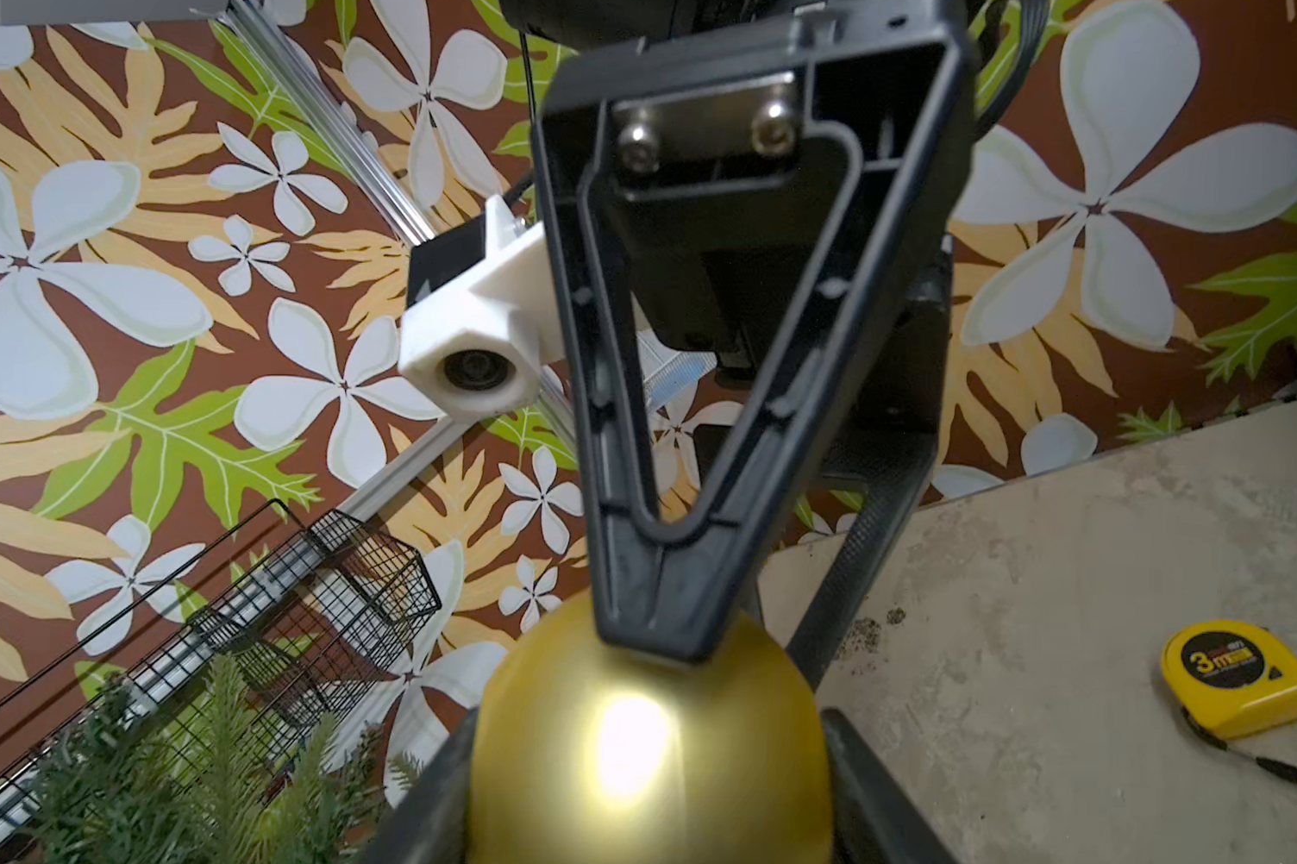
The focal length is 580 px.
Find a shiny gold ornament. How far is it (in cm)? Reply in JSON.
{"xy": [648, 794], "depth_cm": 6.7}
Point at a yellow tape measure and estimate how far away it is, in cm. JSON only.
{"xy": [1240, 683], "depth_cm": 31.1}
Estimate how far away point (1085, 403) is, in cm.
57.4
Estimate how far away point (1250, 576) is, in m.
0.371
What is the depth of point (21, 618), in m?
0.443
